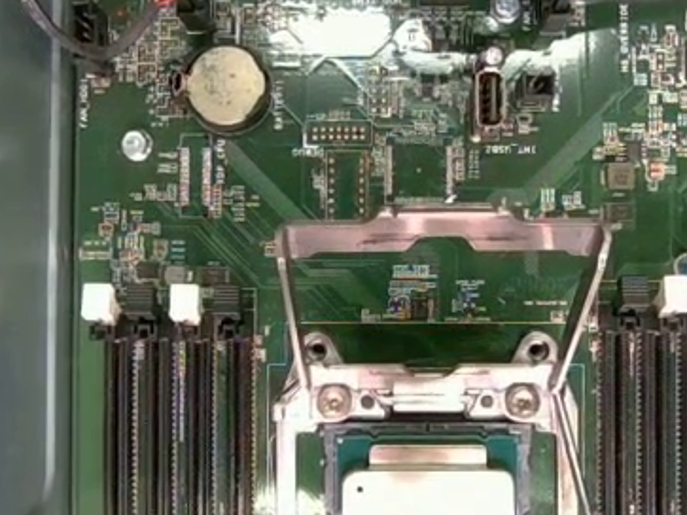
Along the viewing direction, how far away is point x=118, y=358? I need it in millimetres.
Approx. 189 mm
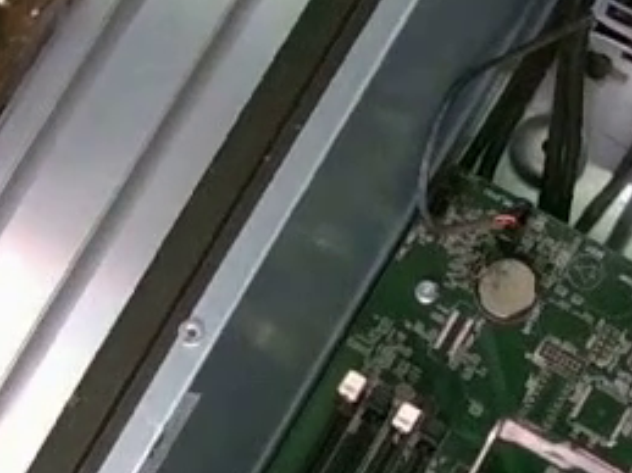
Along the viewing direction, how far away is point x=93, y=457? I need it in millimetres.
Approx. 187 mm
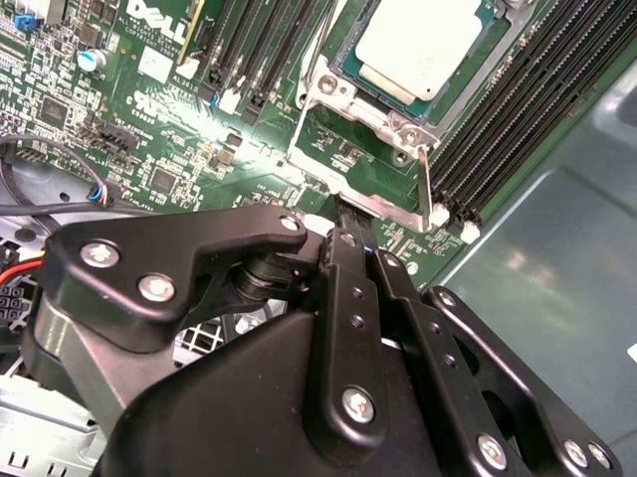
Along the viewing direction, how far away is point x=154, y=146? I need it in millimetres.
Approx. 197 mm
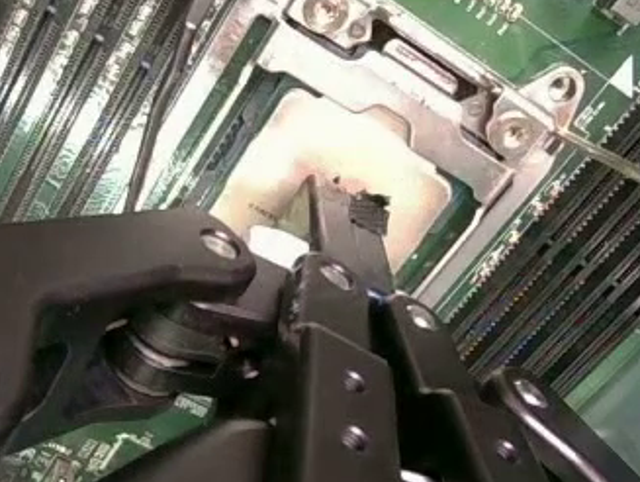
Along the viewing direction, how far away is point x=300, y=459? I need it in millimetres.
Approx. 76 mm
